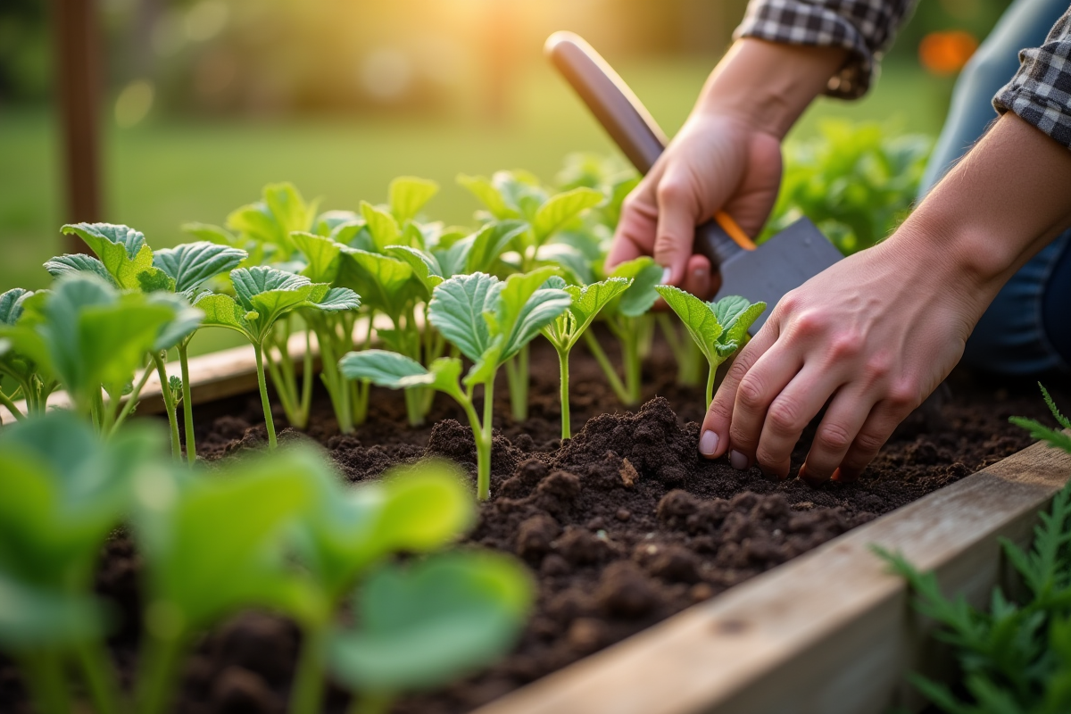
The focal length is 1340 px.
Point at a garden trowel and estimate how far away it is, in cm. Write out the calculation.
Location: (713, 234)
Opposite edges: (546, 41), (794, 287)
Apparent span = sqrt((794 - 546)^2 + (287 - 41)^2) = 349 px
Actual span: about 24.2 cm
Depth = focal length * actual span / apparent span = 1340 * 24.2 / 349 = 92.9 cm
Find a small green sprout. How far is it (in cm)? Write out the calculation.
Location: (477, 338)
Opposite edges: (392, 387), (552, 268)
Apparent span = sqrt((552 - 392)^2 + (387 - 268)^2) = 199 px
Actual span: about 10.1 cm
Depth = focal length * actual span / apparent span = 1340 * 10.1 / 199 = 68.0 cm
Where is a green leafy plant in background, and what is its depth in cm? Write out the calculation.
Location: (528, 241)
Opposite edges: (519, 420), (530, 175)
Apparent span = sqrt((530 - 519)^2 + (420 - 175)^2) = 245 px
Actual span: about 16.8 cm
Depth = focal length * actual span / apparent span = 1340 * 16.8 / 245 = 91.9 cm
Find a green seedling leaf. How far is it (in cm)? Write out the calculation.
Location: (430, 621)
Opposite edges: (332, 666), (529, 580)
Apparent span = sqrt((529 - 332)^2 + (666 - 580)^2) = 215 px
Actual span: about 8.3 cm
Depth = focal length * actual span / apparent span = 1340 * 8.3 / 215 = 51.7 cm
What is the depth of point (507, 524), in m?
0.685
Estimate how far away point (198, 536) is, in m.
0.512
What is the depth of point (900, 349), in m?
0.723
